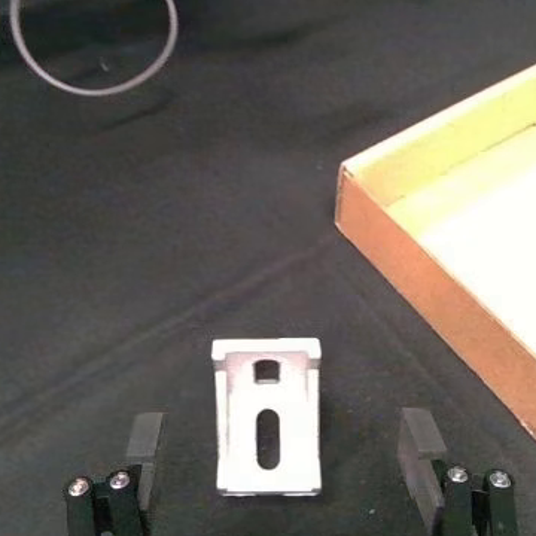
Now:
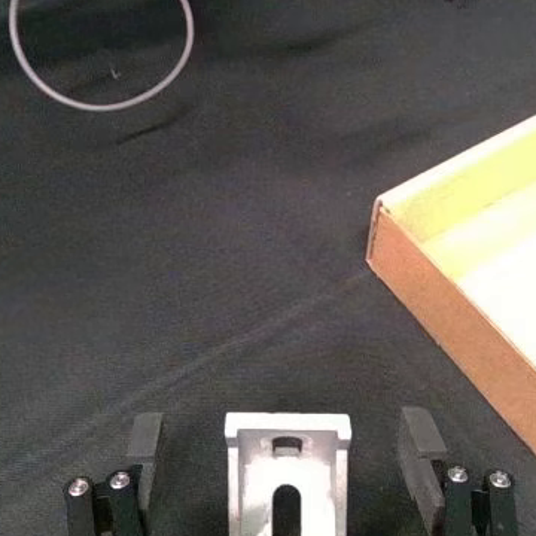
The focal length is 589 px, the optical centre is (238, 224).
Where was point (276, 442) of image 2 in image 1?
[257, 366]
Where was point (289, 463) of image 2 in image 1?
[269, 386]
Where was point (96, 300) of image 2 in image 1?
[93, 263]
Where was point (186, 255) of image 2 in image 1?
[174, 222]
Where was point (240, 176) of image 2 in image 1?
[221, 154]
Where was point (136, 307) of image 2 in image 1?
[130, 268]
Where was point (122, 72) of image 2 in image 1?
[113, 64]
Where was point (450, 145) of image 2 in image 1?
[409, 123]
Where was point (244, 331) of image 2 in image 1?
[228, 285]
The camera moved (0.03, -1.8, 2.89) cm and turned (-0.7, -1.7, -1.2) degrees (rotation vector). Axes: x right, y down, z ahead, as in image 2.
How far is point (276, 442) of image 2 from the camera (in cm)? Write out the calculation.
In image 1: (257, 366)
Lens distortion: small
Corrected for the turn = (257, 366) rotated by (0.7, 1.7, 1.2) degrees = (272, 359)
Parallax in y = 359 - 442 = -83 px
Pixels from centre = 359 - 224 = 135 px
Depth = (focal length * move down - pixels from centre * move ahead) / parallax = (589 * (-1.8) - 135 * 2.89) / (-83) = (-1060.2 - 390.15) / (-83) = -1450.35 / (-83) = 17.5 cm
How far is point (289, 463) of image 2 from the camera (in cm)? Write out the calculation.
In image 1: (269, 386)
Lens distortion: small
Corrected for the turn = (269, 386) rotated by (0.7, 1.7, 1.2) degrees = (283, 379)
Parallax in y = 379 - 463 = -84 px
Pixels from centre = 379 - 224 = 155 px
Depth = (focal length * move down - pixels from centre * move ahead) / parallax = (589 * (-1.8) - 155 * 2.89) / (-84) = (-1060.2 - 447.95) / (-84) = -1508.15 / (-84) = 18.0 cm
